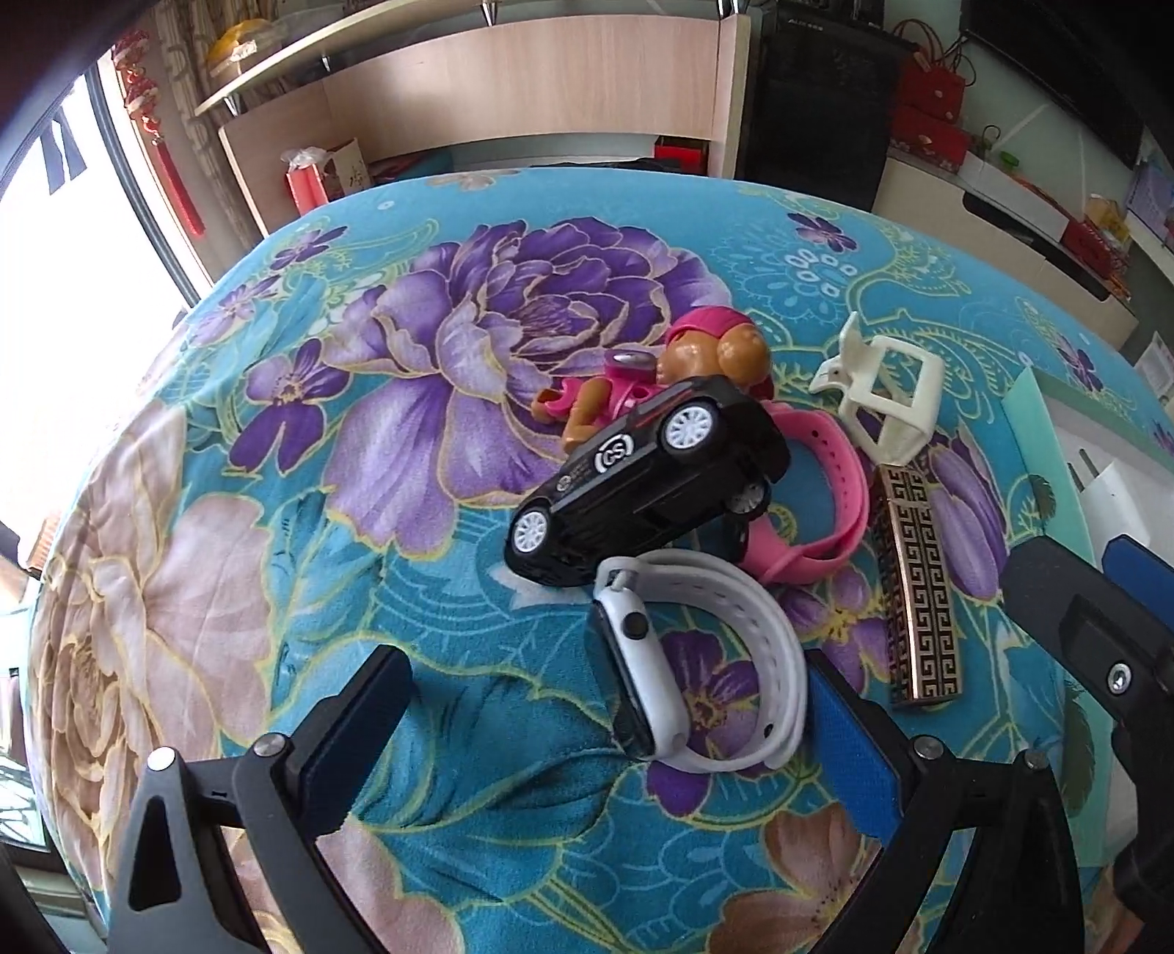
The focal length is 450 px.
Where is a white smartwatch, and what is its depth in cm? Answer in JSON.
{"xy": [690, 661], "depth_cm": 11.4}
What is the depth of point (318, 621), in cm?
12.0
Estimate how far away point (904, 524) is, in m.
0.120
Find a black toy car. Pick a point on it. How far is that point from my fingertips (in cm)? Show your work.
Where the fingertips would meet: pixel (594, 634), depth: about 13.1 cm
Black toy car: pixel (646, 478), depth: about 9.5 cm
Forward = object depth - fingertip depth = 9.5 - 13.1 = -3.6 cm
Right of the fingertips: about 1.1 cm
Down from the fingertips: about -4.3 cm
Total distance = sqrt(forward^2 + right^2 + down^2) = sqrt((-3.6)^2 + 1.1^2 + (-4.3)^2) = 5.7 cm
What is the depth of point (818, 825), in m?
0.090
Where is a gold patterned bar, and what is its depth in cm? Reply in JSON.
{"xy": [918, 588], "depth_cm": 10.9}
